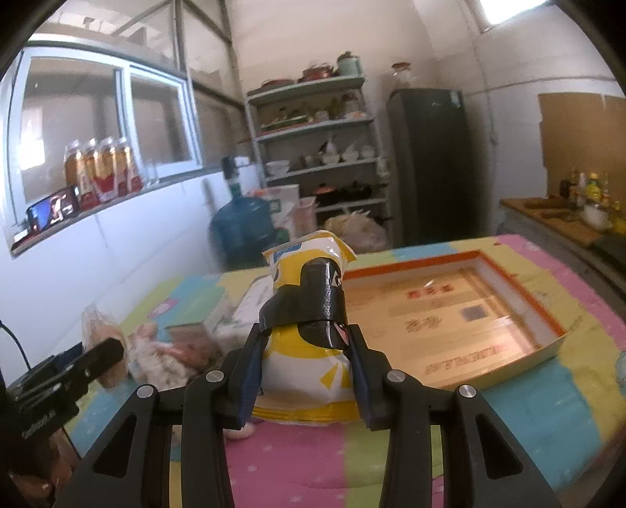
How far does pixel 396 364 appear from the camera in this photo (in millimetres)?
226

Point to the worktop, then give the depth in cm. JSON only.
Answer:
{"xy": [297, 461], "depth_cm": 15.3}

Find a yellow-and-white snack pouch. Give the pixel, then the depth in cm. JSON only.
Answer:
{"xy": [309, 324], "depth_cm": 10.3}

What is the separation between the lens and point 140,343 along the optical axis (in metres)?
0.208

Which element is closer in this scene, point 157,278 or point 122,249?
point 122,249

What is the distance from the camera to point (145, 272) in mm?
574

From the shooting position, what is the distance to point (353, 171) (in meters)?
2.018

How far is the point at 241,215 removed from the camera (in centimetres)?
97.8

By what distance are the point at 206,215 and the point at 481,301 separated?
1.022 meters

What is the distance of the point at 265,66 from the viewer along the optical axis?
168.5cm

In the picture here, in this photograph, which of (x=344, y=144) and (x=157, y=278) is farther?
(x=344, y=144)

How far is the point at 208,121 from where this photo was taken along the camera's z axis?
1326 mm

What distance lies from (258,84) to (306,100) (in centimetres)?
51.9

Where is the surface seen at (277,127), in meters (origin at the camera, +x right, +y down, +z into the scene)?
(-0.249, -1.131, 1.700)

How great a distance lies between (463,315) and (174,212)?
0.865 metres

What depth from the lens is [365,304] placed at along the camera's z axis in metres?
0.330

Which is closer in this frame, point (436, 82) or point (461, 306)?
point (461, 306)

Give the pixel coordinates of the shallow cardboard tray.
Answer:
(547, 344)

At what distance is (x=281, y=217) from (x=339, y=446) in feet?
4.150

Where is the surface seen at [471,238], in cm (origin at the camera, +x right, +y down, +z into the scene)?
(142.8, -25.7, 175.5)
